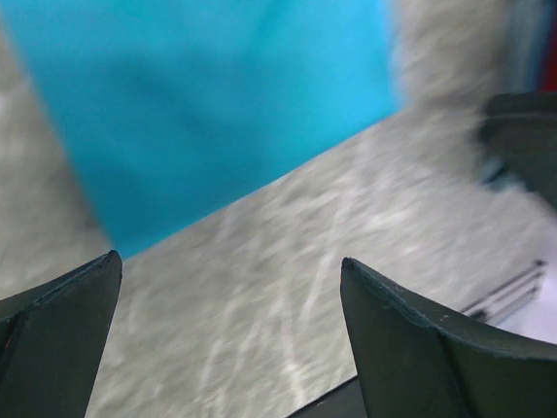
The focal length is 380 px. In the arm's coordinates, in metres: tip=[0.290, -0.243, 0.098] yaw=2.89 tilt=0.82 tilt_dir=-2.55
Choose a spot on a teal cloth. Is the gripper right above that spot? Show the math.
Teal cloth: pixel (186, 94)
Spot straight below the gripper: (153, 215)
Offset right in the image ≈ 0.019 m
Offset up in the image ≈ 0.064 m
Image right, in the arm's axes = (cos(yaw), sin(yaw)) = (cos(2.89), sin(2.89)) = (-0.969, 0.249)
Image up, in the arm's axes = (-sin(yaw), cos(yaw)) = (-0.249, -0.969)
Move = offset right * image right + offset up * image up = 0.019 * (-0.969, 0.249) + 0.064 * (-0.249, -0.969) = (-0.034, -0.057) m
Goal = tip + move = (0.290, -0.243) + (-0.034, -0.057) = (0.256, -0.300) m
Distance to move = sqrt((-0.034)^2 + (-0.057)^2) = 0.066 m
Lined up (within 0.02 m)? 0.066 >= 0.02, so no
